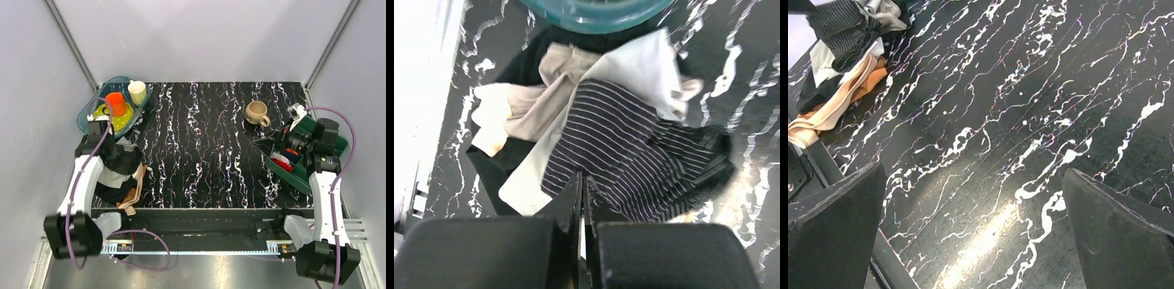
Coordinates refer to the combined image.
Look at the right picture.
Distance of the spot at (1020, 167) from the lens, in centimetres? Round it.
42 centimetres
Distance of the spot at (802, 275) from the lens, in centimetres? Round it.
8 centimetres
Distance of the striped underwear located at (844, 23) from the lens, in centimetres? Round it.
54 centimetres
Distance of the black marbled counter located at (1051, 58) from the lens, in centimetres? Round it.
47 centimetres
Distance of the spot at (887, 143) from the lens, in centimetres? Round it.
53 centimetres
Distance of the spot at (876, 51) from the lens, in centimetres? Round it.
58 centimetres
